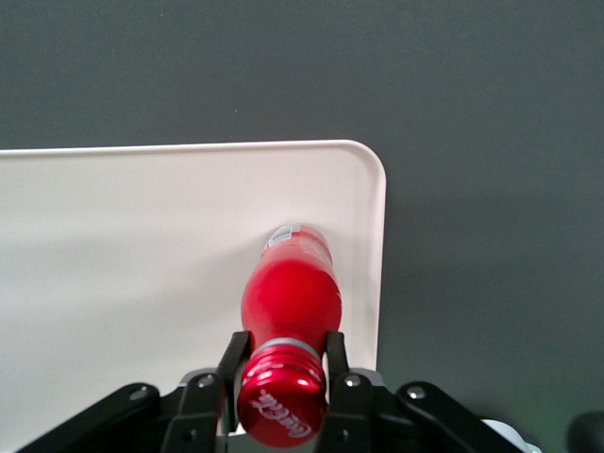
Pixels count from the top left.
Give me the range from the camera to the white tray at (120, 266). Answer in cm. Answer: roughly 29.0 centimeters
